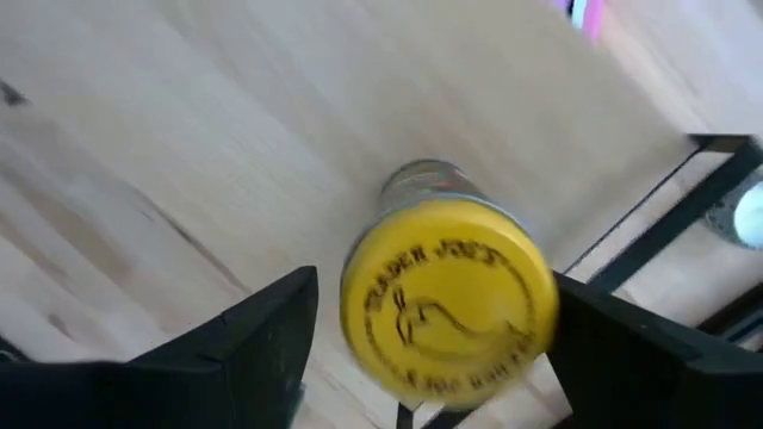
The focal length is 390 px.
distance from camera to the yellow jar? Measure in cm. Round it.
Answer: From where the picture was taken, the yellow jar is about 8 centimetres away.
